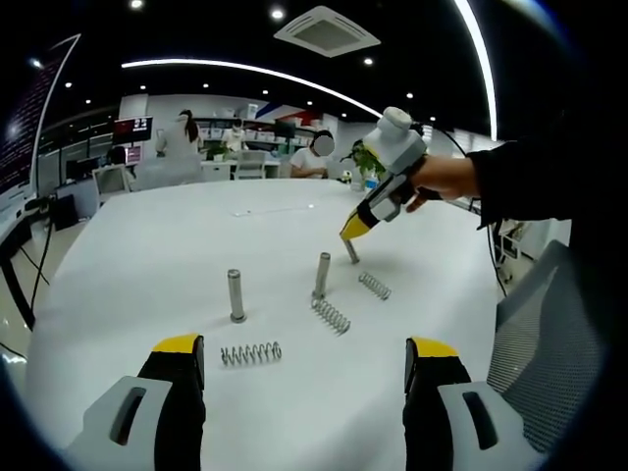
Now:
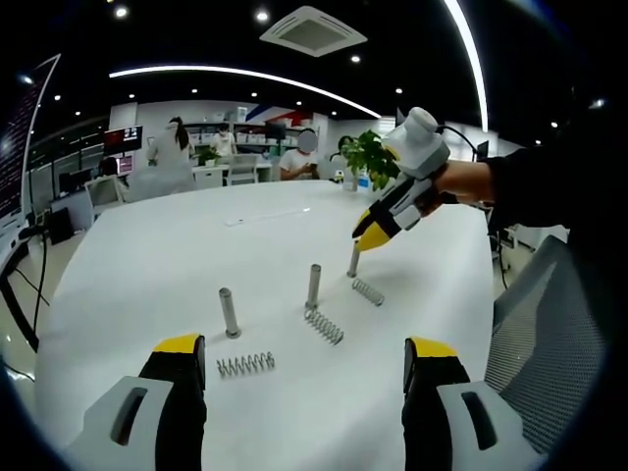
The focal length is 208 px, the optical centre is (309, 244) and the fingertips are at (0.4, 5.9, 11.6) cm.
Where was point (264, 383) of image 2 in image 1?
[268, 374]
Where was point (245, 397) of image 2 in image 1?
[248, 389]
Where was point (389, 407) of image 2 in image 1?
[390, 406]
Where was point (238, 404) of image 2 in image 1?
[241, 395]
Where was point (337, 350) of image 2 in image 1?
[341, 342]
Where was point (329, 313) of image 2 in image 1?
[336, 303]
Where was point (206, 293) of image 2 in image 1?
[211, 279]
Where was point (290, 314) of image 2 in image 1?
[298, 302]
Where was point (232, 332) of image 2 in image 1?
[237, 316]
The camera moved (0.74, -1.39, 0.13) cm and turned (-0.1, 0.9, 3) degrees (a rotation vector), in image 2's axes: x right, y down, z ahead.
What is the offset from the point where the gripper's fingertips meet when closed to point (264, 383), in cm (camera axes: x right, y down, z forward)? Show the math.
Match in image 1: (268, 374)
Lens distortion: too large to triangulate
Depth by eye ≈ 14.9 cm
Right of the camera ≈ -3.9 cm
Down from the camera ≈ 12.1 cm
From the fingertips = (right, down, depth) − fingertips = (-3.9, 12.1, 14.9) − (0.4, 5.9, 11.6) = (-4.3, 6.2, 3.3) cm
Between the fingers? no
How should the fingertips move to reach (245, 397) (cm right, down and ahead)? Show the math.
Match in image 1: (248, 389)
Lens distortion: too large to triangulate
Depth by eye ≈ 13.2 cm
Right of the camera ≈ -5.3 cm
Down from the camera ≈ 12.8 cm
From the fingertips = (right, down, depth) − fingertips = (-5.3, 12.8, 13.2) − (0.4, 5.9, 11.6) = (-5.7, 6.9, 1.6) cm
Between the fingers? no
